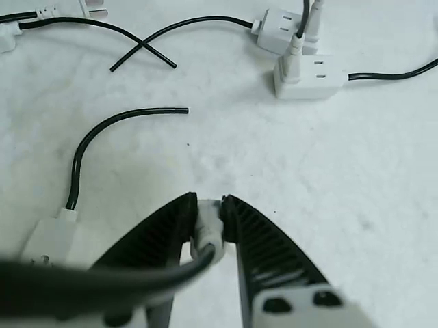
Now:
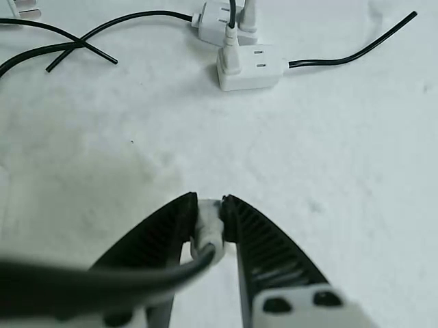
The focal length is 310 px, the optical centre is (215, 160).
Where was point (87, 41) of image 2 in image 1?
[149, 43]
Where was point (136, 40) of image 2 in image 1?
[196, 44]
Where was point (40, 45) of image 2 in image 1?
[105, 45]
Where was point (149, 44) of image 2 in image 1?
[208, 49]
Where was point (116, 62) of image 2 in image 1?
[175, 66]
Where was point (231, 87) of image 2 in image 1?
[288, 96]
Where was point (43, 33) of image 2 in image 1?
[109, 34]
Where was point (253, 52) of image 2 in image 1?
[313, 62]
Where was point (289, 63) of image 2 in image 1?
[349, 75]
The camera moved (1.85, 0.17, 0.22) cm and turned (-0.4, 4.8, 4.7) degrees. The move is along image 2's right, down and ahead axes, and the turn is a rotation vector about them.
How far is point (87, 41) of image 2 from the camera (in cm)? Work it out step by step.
In image 1: (149, 43)
Lens distortion: small
With the camera's turn undone = (149, 43) rotated by (0.4, -4.8, -4.7) degrees = (111, 45)
Shift in x = 111 - 87 = 24 px
Pixels from centre = 111 - 215 = -104 px
Depth = (focal length * move right - pixels from centre * move ahead) / shift = (310 * 1.85 - (-104) * 0.22) / 24 = (573.5 - (-22.88)) / 24 = 596.38 / 24 = 24.8 cm
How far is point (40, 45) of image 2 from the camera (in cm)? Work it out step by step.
In image 1: (105, 45)
Lens distortion: small
With the camera's turn undone = (105, 45) rotated by (0.4, -4.8, -4.7) degrees = (65, 49)
Shift in x = 65 - 40 = 25 px
Pixels from centre = 65 - 215 = -150 px
Depth = (focal length * move right - pixels from centre * move ahead) / shift = (310 * 1.85 - (-150) * 0.22) / 25 = (573.5 - (-33)) / 25 = 606.5 / 25 = 24.3 cm
